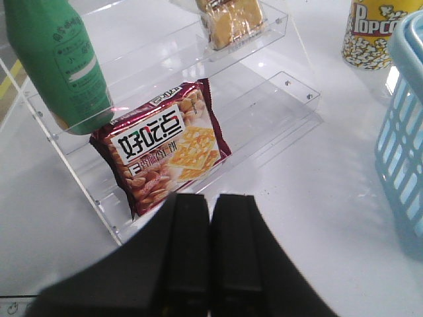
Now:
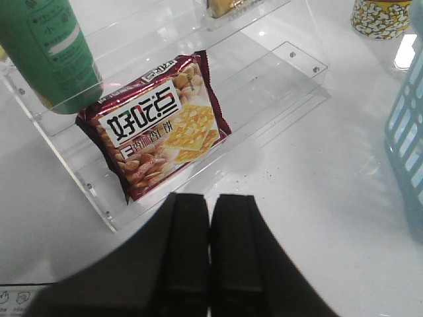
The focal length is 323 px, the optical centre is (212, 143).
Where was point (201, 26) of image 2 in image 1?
[204, 58]
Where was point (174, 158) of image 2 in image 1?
[178, 176]
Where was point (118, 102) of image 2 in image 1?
[129, 123]
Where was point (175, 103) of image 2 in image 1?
[179, 125]
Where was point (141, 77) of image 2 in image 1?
[149, 102]
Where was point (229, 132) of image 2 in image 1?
[229, 153]
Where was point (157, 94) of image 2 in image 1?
[164, 116]
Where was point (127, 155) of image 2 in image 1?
[134, 172]
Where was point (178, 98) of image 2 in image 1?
[182, 120]
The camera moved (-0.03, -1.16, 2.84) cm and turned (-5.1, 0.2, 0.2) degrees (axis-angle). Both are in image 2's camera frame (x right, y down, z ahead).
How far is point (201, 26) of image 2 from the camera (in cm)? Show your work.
Same point in image 1: (204, 58)
Lens distortion: small
With the camera's turn undone = (204, 58) rotated by (5.1, -0.2, -0.2) degrees = (202, 26)
Disparity in x = 202 − 201 = 1 px, too small to triangulate
Depth by eye ≈ 37.9 cm
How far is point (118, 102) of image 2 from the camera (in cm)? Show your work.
Same point in image 1: (129, 123)
Lens distortion: small
With the camera's turn undone = (129, 123) rotated by (5.1, -0.2, -0.2) degrees = (127, 94)
Disparity in x = 127 − 118 = 9 px, too small to triangulate
Depth by eye ≈ 30.2 cm
